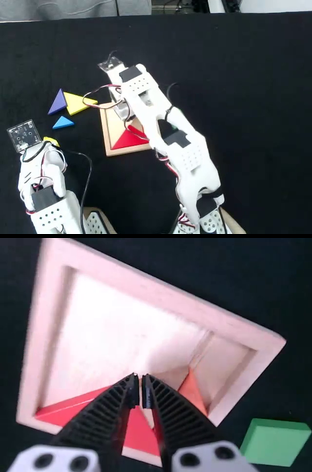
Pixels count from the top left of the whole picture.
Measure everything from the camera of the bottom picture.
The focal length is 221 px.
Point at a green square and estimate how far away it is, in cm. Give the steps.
Pixel: (275, 439)
Opposite edges: (243, 439), (303, 445)
Apparent size = √((303 - 243)² + (445 - 439)²) = 60 px
Physical size ≈ 4.1 cm
Distance = focal length · physical size / apparent size = 221 · 4.1 / 60 = 15.1 cm
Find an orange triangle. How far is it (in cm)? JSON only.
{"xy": [192, 390], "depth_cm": 13.3}
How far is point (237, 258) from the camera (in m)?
0.106
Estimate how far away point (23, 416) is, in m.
0.149
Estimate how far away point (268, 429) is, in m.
0.146
